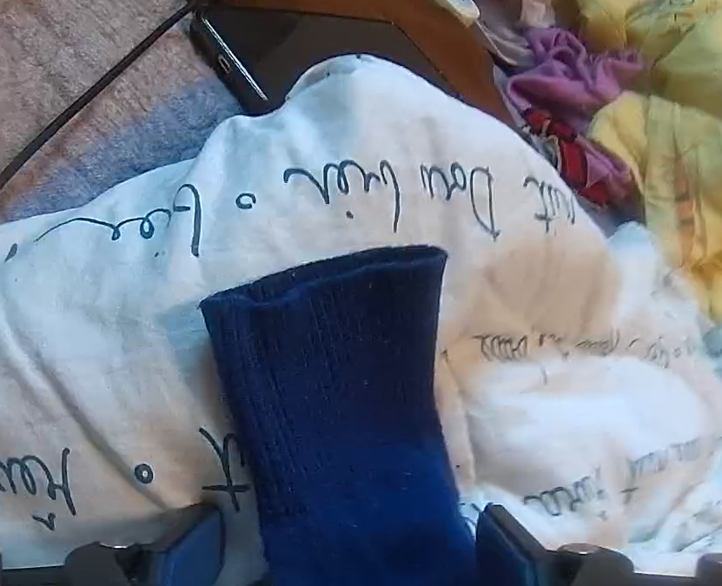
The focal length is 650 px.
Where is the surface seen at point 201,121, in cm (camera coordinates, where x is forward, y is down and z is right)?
(25.2, -7.1, -6.4)

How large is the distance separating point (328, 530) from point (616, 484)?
17.3cm

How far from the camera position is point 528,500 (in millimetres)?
227

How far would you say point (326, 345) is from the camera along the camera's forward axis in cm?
15.2

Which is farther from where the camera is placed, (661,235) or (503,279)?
(661,235)

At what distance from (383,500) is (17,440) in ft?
0.292

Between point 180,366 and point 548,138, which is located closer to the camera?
point 180,366

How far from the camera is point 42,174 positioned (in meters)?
0.187

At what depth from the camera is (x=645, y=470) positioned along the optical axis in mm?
289

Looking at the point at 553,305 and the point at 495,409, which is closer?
the point at 495,409

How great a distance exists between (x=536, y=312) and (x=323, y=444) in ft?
0.476

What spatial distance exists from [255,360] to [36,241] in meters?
0.069

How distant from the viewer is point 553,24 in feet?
2.132

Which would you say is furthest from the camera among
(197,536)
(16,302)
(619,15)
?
(619,15)

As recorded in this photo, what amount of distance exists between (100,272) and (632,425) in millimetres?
262

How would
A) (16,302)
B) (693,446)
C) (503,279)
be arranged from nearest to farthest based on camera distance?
(16,302) → (503,279) → (693,446)

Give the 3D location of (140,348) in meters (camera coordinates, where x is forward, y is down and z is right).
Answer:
(0.144, 0.012, -0.051)

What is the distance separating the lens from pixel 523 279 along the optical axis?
247 millimetres

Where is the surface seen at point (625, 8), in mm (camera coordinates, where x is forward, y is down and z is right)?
(640, -329, 294)

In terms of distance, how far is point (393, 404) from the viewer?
160 millimetres

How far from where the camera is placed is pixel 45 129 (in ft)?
0.645

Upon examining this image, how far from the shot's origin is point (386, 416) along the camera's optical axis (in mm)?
159

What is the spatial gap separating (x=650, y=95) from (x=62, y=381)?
0.646 meters
